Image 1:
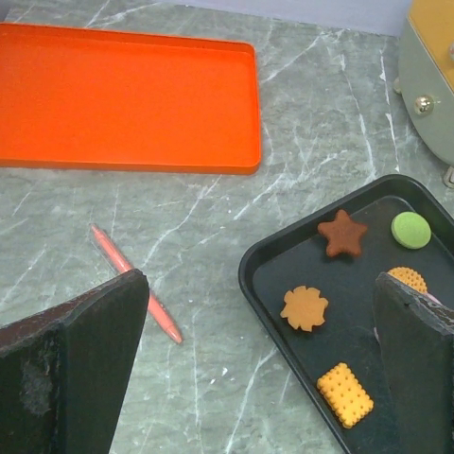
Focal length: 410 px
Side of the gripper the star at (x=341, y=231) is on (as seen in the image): right
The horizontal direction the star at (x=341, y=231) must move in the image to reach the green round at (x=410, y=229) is right.
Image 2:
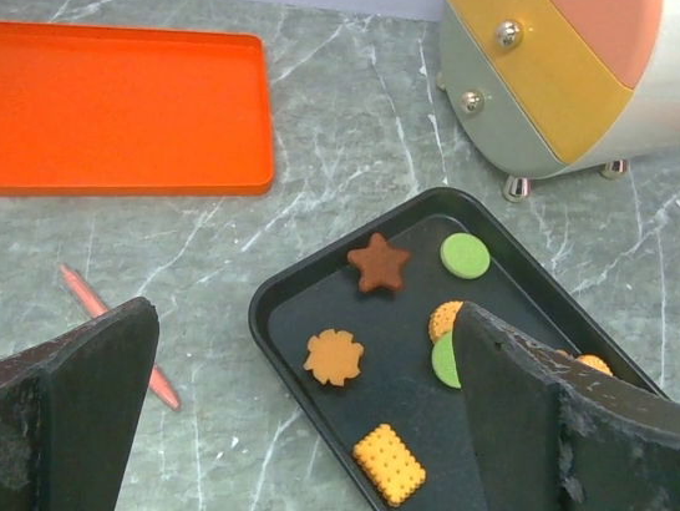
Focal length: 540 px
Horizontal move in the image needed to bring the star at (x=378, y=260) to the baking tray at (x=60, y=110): left.
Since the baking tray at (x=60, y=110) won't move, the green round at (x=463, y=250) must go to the left in the image to meet it.
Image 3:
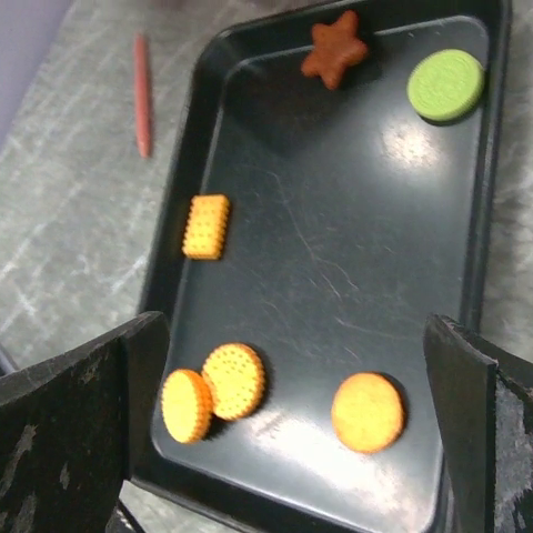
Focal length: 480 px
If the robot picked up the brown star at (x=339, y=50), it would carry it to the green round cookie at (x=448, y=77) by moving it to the right in the frame.
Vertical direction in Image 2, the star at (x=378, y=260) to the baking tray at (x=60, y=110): up.
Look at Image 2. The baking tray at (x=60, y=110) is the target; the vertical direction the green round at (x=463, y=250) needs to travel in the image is up.
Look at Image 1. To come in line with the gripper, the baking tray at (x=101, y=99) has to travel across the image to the right.
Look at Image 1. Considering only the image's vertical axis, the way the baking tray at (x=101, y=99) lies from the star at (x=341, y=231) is up.
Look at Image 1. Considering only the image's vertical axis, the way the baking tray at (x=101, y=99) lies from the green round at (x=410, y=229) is up.
